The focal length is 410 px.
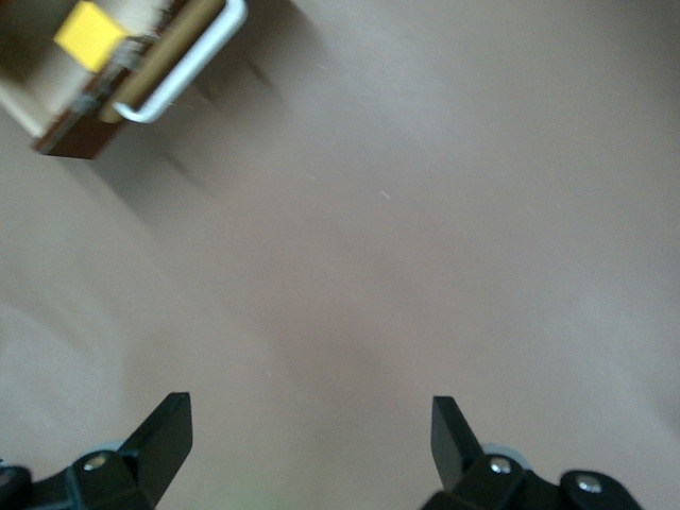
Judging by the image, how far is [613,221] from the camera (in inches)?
20.95

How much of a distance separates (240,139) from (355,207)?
184 millimetres

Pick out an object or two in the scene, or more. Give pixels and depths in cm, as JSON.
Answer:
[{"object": "block", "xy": [91, 32], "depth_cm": 39.7}, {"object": "handle", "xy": [182, 65], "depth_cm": 43.6}]

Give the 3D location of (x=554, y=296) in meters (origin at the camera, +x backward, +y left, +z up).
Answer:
(-0.552, -0.285, -0.054)

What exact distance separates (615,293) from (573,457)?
0.241 meters

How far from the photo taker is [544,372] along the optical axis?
56.6 cm

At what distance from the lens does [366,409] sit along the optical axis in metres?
0.599

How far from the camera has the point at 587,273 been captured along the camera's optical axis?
544 millimetres

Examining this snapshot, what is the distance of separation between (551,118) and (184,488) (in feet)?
2.505

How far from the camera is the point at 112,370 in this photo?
2.074ft

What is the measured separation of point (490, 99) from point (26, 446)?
34.85 inches

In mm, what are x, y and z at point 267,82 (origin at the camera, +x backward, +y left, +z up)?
(-552, 102, 235)

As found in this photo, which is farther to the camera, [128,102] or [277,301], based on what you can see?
[277,301]

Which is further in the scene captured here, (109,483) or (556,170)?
(556,170)

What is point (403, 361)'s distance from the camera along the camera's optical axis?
584 mm

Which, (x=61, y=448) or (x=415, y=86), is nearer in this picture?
(x=415, y=86)

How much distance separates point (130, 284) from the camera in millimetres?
610

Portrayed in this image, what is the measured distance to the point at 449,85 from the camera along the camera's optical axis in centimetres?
53.1
